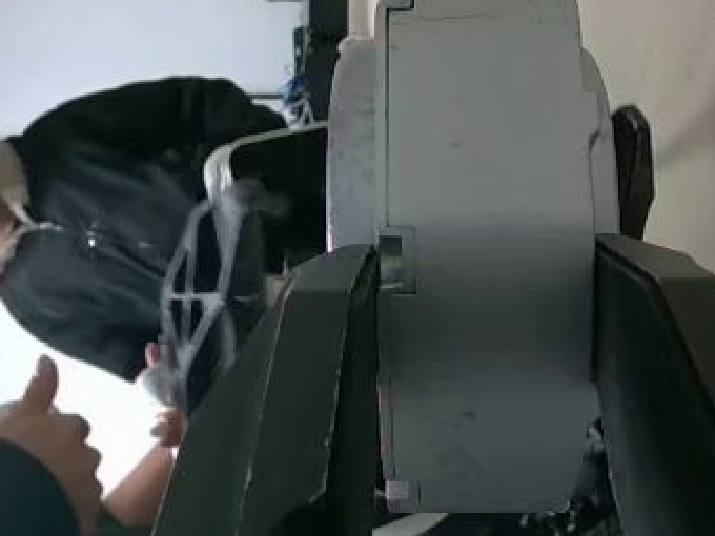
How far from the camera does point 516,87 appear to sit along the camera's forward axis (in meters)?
0.097

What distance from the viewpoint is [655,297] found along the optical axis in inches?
3.12

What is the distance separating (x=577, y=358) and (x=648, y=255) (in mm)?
16

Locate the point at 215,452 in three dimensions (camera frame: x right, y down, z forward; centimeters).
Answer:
(-1.1, 1.4, 6.7)

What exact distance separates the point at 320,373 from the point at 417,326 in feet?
0.095

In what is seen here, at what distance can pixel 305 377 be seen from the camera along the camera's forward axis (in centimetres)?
7.1

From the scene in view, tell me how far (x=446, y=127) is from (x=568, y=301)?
2.5 centimetres

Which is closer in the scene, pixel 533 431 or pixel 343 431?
pixel 343 431

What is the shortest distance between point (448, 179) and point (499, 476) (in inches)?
1.55

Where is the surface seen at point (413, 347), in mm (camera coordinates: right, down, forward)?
(7, 9, 100)

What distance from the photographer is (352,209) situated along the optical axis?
0.323ft

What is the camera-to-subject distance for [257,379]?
73 mm

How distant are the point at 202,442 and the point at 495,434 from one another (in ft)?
0.153

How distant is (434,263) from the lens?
95 mm

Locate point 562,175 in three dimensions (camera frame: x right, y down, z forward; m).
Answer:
(0.023, -0.010, 0.093)

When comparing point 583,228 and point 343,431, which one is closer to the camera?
point 343,431

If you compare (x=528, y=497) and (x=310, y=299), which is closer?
(x=310, y=299)

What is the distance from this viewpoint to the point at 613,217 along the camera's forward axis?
0.096 m

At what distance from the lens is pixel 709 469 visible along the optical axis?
65mm

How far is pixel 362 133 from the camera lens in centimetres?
10.0
